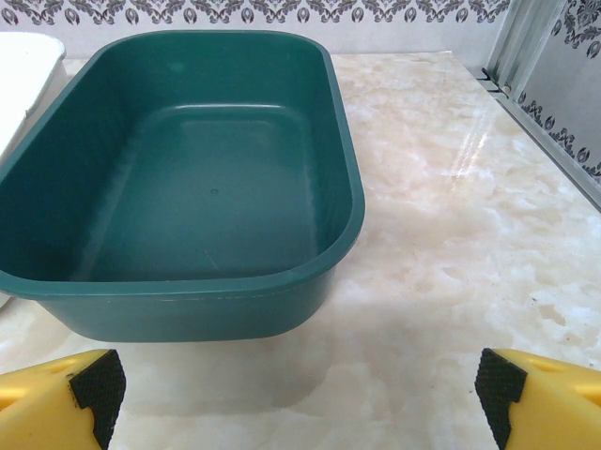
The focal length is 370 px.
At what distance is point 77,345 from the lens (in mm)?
180

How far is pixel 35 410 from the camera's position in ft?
0.209

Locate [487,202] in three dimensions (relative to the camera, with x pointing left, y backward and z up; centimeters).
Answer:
(-13.2, -26.0, 1.8)

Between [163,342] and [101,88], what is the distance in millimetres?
182

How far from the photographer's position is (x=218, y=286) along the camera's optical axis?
5.02 inches

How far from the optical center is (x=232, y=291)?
12.7cm

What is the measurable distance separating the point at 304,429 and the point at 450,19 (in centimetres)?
44.7

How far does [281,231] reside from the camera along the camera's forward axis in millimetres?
231

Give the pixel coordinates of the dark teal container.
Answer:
(187, 281)

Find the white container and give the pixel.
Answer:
[23, 75]

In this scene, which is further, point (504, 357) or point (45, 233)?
point (45, 233)

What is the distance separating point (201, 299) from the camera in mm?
134

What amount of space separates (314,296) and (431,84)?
1.025ft

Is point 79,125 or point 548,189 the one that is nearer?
point 79,125

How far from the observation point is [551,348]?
0.185 metres

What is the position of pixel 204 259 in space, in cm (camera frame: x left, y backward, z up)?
(5.6, -21.5, -1.8)

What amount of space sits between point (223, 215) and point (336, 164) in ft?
0.279

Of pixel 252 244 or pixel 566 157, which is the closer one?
pixel 252 244

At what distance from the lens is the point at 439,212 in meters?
0.251
